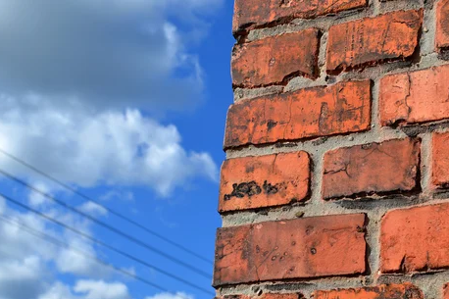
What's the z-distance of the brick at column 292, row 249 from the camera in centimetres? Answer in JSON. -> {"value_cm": 119.2}
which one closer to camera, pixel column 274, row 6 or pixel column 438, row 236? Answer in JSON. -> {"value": "pixel column 438, row 236"}
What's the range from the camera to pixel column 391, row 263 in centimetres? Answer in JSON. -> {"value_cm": 114.3}
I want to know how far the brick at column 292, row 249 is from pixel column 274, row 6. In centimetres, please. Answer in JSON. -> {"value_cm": 31.7}
